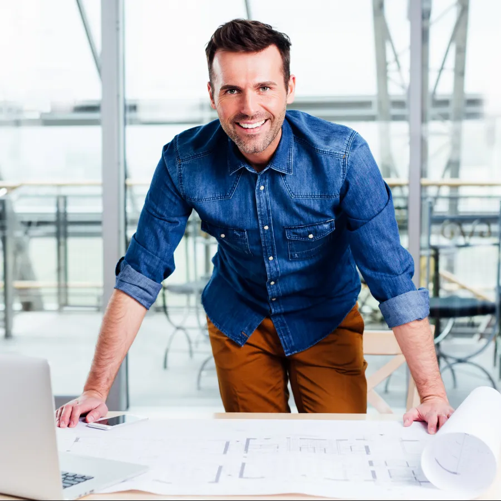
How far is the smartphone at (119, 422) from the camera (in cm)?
124.0
